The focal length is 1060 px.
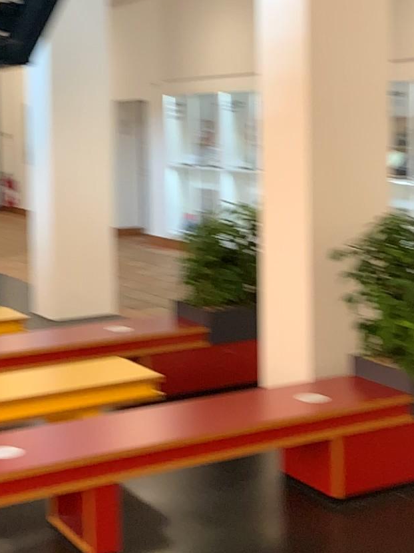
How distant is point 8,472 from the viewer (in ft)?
13.8

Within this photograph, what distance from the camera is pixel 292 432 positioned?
462cm

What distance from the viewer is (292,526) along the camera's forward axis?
4.71 metres

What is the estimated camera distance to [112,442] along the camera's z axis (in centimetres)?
447

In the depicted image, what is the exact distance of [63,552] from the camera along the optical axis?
4449mm
